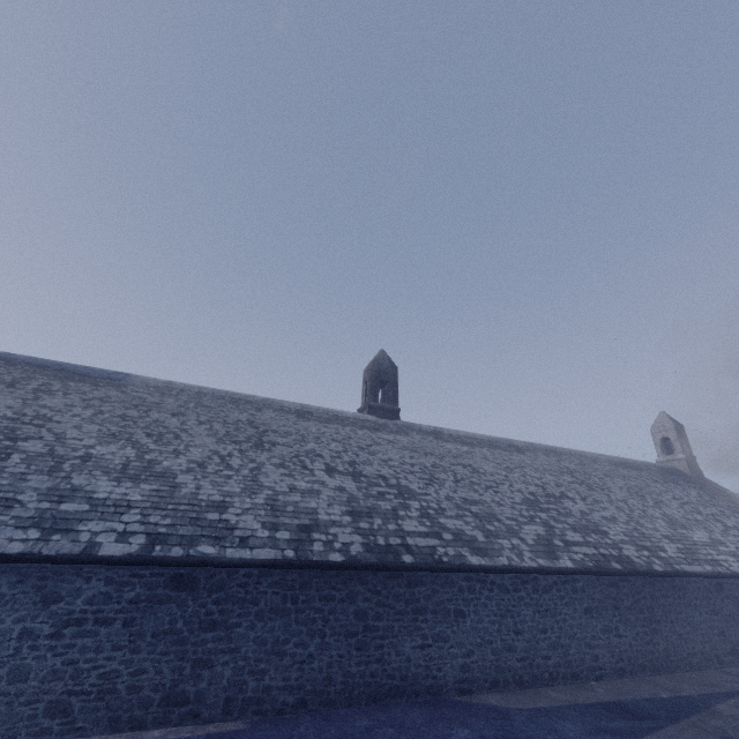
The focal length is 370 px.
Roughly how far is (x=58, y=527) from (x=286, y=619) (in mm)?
5279

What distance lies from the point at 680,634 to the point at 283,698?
1333cm

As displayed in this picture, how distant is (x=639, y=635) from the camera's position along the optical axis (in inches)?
466

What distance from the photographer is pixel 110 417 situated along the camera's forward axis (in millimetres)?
11859

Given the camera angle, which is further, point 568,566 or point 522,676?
point 568,566

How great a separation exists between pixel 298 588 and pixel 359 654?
82.7 inches

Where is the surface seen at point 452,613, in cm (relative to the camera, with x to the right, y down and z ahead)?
(220, 652, 986)

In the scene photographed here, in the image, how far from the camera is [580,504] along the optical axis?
52.9 feet

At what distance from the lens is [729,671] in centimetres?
1229

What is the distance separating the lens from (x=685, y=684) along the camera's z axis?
10.8 metres

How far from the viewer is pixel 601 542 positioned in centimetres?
1364

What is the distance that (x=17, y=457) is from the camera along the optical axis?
919cm

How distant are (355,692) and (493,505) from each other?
25.8ft

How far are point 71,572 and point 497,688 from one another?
10.4 meters

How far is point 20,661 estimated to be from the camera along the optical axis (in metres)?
6.64

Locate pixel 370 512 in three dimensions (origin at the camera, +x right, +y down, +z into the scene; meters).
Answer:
(0.02, 4.36, 11.29)

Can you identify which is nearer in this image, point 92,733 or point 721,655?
point 92,733

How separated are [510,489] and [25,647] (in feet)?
49.9

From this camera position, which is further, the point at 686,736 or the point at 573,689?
the point at 573,689

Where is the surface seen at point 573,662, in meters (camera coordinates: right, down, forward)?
(5.87, 8.44, 10.65)

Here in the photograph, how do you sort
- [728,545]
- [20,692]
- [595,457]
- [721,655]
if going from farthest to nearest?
[595,457], [728,545], [721,655], [20,692]

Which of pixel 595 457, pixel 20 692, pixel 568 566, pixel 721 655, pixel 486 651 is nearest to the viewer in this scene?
pixel 20 692

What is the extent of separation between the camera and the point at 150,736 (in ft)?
22.0
